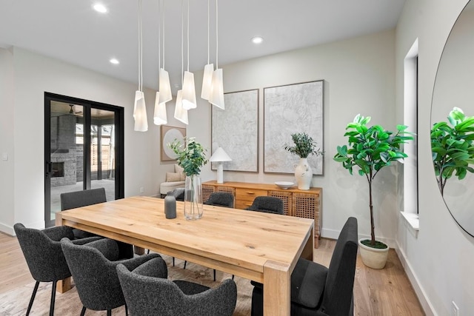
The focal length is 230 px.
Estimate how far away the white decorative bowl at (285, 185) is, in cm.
329.5
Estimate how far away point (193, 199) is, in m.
1.865
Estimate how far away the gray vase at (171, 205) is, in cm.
188.3
